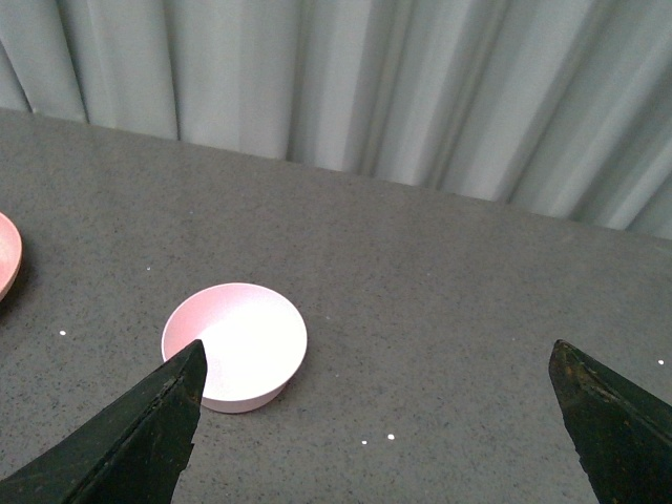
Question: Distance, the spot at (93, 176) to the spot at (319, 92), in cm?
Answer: 33.7 centimeters.

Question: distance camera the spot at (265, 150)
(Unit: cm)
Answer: 66.6 centimeters.

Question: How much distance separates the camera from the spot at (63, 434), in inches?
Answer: 12.7 inches.

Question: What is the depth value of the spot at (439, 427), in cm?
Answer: 37.5 centimeters.

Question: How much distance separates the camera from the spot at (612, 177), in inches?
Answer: 26.5 inches.

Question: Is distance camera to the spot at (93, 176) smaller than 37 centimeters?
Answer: No.

